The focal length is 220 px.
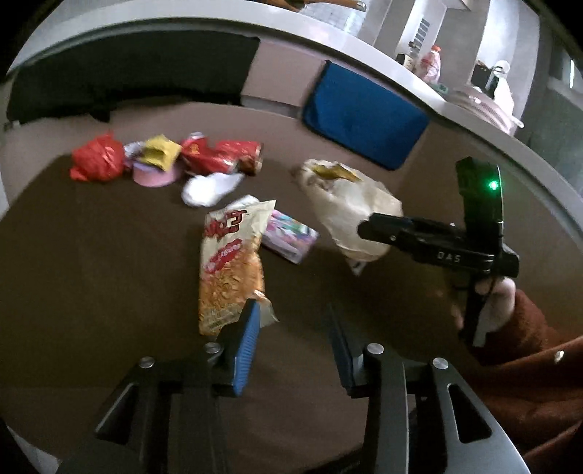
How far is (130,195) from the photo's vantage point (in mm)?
263

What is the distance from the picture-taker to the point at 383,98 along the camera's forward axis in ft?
1.444

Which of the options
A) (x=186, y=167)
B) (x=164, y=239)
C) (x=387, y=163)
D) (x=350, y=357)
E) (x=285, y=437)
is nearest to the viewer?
(x=350, y=357)

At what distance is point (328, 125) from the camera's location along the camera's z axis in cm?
46.9

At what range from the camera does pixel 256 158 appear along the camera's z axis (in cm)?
37.7

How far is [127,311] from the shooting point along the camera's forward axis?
154 millimetres

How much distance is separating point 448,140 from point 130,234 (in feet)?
2.518

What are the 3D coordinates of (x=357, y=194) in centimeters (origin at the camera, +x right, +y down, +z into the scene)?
(12.4, -9.7, 39.9)

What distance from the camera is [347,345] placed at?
8.3cm

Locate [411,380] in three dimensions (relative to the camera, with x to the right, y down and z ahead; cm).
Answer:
(4.4, 5.0, 6.3)

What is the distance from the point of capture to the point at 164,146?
264mm

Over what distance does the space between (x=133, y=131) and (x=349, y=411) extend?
1.931ft

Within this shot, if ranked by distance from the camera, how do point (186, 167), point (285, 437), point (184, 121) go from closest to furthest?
point (285, 437)
point (186, 167)
point (184, 121)

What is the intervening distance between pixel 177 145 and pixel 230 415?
0.339m

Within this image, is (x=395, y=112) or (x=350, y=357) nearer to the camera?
(x=350, y=357)

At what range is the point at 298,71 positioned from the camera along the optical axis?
365mm

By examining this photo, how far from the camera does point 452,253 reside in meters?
0.151

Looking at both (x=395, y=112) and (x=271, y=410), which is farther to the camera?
(x=395, y=112)

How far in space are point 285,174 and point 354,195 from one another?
155 mm

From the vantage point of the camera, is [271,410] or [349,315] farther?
[349,315]

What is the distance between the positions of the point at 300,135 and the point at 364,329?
440 mm

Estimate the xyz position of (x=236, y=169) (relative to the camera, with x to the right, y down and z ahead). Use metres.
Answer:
(-0.088, -0.122, 0.334)

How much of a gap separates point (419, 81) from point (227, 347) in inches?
26.39
